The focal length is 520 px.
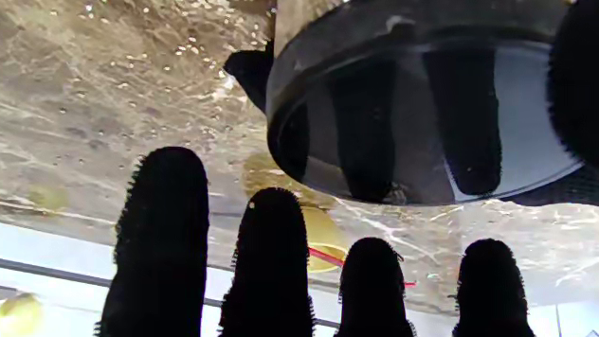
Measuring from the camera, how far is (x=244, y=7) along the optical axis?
223 millimetres

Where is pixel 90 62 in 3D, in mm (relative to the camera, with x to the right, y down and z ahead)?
(-99, -51, 271)

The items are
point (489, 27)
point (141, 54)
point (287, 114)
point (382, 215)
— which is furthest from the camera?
point (382, 215)

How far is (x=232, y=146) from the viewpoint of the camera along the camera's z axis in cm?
34.2

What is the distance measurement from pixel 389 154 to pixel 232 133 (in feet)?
0.700

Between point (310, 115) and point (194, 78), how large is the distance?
17.0 centimetres

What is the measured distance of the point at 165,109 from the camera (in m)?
0.306

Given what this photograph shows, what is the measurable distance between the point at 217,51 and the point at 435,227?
29.6 centimetres

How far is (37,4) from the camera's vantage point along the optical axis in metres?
0.234

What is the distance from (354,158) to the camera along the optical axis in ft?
0.411

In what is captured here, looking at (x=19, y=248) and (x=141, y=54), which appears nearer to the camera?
(x=141, y=54)

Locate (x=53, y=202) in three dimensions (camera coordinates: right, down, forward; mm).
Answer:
(-196, 28, 457)

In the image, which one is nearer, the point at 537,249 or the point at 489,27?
the point at 489,27

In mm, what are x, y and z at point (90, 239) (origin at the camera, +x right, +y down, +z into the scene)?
(-202, 71, 549)

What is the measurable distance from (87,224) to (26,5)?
1.021 ft

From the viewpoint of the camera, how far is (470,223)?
45.8 centimetres

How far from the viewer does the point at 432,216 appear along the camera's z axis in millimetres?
444

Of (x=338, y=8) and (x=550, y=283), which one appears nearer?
(x=338, y=8)

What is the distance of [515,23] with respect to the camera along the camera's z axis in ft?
0.299

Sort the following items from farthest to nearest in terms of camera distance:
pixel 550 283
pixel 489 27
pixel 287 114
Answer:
pixel 550 283, pixel 287 114, pixel 489 27

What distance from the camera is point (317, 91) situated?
0.364ft

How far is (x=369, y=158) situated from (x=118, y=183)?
0.327 m

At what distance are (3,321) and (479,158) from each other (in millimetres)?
578
